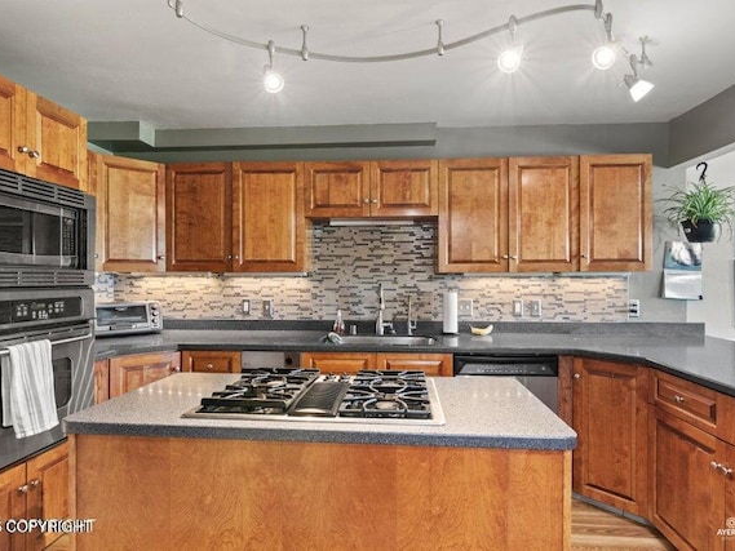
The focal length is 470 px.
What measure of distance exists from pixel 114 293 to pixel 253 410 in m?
2.71

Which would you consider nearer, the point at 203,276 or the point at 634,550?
the point at 634,550

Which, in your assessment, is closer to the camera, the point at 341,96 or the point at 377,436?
the point at 377,436

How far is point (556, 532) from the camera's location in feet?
4.04

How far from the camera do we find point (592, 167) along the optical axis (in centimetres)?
308

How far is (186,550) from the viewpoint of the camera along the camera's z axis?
51.1 inches

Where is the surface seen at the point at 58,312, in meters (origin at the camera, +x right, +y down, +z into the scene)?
(-1.44, 0.17, 2.20)

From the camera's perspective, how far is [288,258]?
3.24m

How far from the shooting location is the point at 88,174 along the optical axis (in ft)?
8.41

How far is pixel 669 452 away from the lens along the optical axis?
222 centimetres

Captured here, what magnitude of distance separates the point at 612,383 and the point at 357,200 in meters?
1.90

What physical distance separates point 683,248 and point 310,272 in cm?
263

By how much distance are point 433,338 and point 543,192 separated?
1.21 metres

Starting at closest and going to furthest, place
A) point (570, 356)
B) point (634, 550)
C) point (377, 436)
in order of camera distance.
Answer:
point (377, 436) → point (634, 550) → point (570, 356)

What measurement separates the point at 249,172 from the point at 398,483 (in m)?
2.53

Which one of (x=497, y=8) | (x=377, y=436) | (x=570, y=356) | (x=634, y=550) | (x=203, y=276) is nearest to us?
(x=377, y=436)

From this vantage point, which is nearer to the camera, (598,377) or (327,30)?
(327,30)

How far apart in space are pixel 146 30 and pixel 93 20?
20 centimetres

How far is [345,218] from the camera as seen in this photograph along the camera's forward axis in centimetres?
328

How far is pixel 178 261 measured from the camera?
10.8 feet

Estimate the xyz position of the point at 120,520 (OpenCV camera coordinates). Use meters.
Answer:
(-0.70, 0.69, 1.33)

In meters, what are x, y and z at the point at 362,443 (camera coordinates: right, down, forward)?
(-0.01, 0.45, 1.27)

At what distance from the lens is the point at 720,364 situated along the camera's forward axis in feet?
7.16
